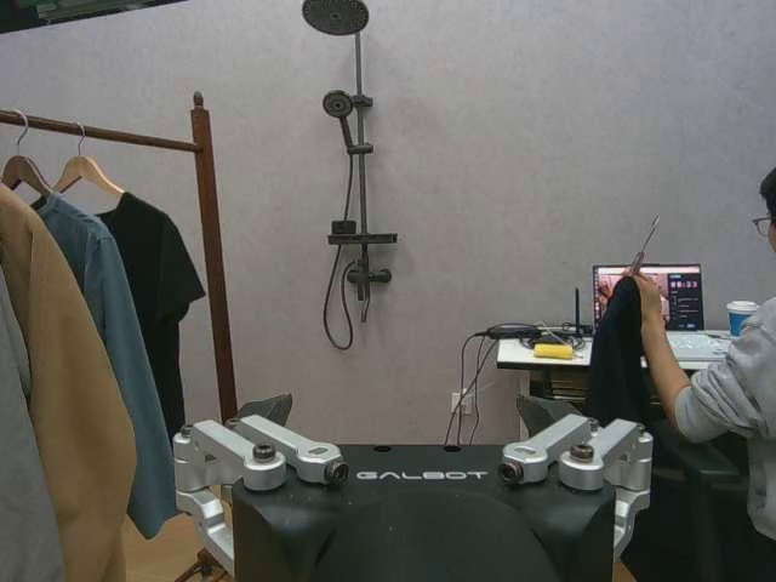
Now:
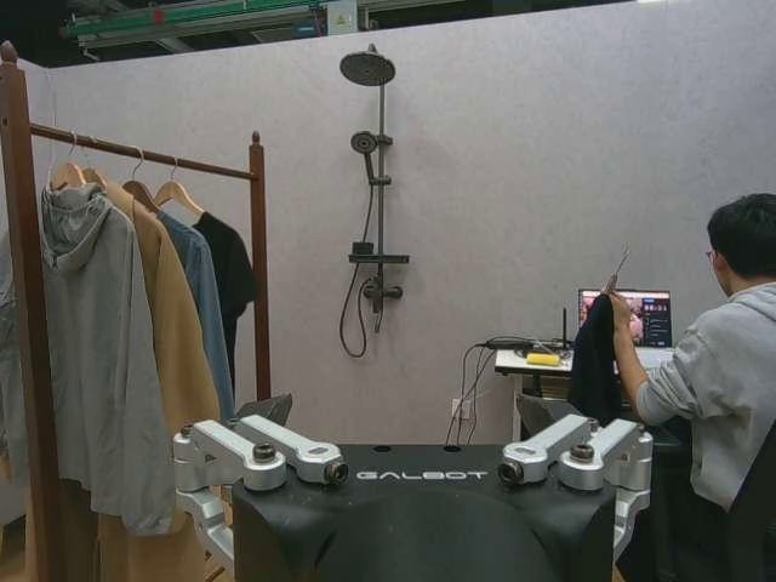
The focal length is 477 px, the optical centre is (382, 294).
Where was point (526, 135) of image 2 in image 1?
[527, 87]
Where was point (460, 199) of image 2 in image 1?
[452, 166]
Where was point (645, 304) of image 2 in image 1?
[671, 281]
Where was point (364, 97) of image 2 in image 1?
[338, 52]
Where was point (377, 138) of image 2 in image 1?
[354, 99]
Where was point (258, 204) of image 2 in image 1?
[206, 180]
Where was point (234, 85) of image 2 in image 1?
[191, 45]
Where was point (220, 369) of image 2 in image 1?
[142, 392]
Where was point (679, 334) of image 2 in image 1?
[712, 314]
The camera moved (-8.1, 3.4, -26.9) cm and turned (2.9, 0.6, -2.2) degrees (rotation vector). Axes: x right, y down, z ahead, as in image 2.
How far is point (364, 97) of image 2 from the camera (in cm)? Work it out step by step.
In image 1: (338, 52)
Lens distortion: small
Without the rotation = (338, 52) rotated by (-2.9, -0.6, 2.2) degrees = (343, 80)
Parallax in x = 343 − 364 = -21 px
Pixels from centre = 343 − 382 = -39 px
Depth = (focal length × move right − pixels from centre × move ahead) / parallax = (477 × (-8.1) − (-39) × (-26.9)) / (-21) = (-3863.7 − 1049.1) / (-21) = -4912.8 / (-21) = 233.9 cm
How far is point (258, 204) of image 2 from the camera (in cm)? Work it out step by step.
In image 1: (206, 180)
Lens distortion: small
Without the rotation = (206, 180) rotated by (-2.9, -0.6, 2.2) degrees = (206, 198)
Parallax in x = 206 − 258 = -52 px
Pixels from centre = 206 − 382 = -176 px
Depth = (focal length × move right − pixels from centre × move ahead) / parallax = (477 × (-8.1) − (-176) × (-26.9)) / (-52) = (-3863.7 − 4734.4) / (-52) = -8598.1 / (-52) = 165.3 cm
